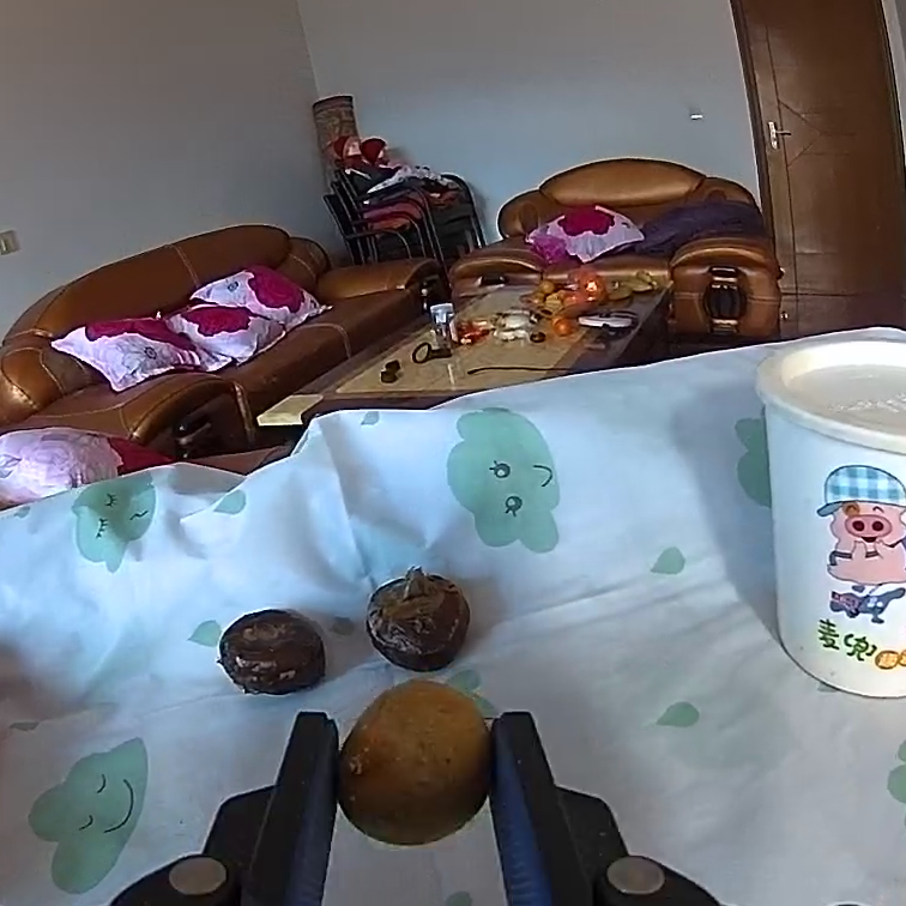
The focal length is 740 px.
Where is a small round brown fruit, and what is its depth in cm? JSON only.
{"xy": [414, 771], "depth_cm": 11.3}
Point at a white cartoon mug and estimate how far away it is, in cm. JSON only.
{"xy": [900, 447], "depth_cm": 15.6}
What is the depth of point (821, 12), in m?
2.773
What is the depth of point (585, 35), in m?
3.363
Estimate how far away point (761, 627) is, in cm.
25.0
